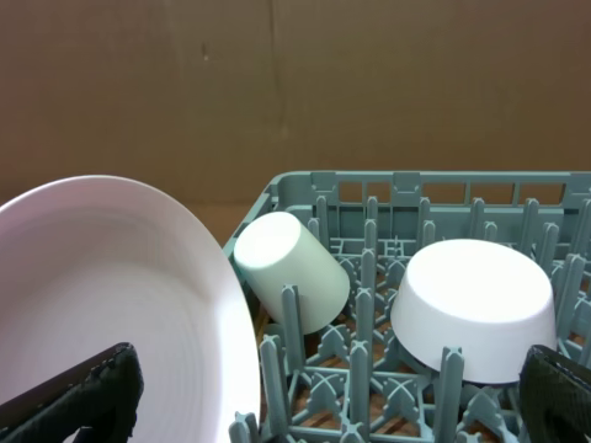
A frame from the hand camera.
Q: Not the pixel distance, the real one: how far is the pale pink-white plate located at <90, 270> from the cup located at <281, 257> (cm)?
A: About 12.7 cm
Q: In this image, is the cup located at <281, 257> narrower than 4 cm? Reply YES or NO.
A: NO
Q: Quick question, how long is the cup located at <281, 257> (cm)?
A: About 10.2 cm
